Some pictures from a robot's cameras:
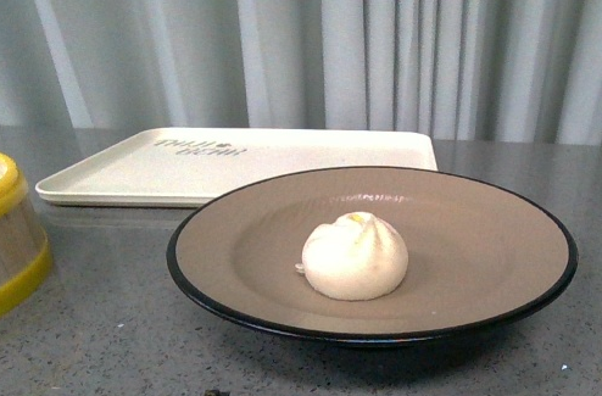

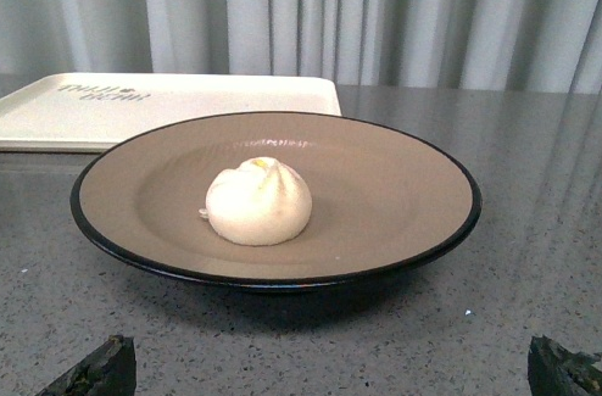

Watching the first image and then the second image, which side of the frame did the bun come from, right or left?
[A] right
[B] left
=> A
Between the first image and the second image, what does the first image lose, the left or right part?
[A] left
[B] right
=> B
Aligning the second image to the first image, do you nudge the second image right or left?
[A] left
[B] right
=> B
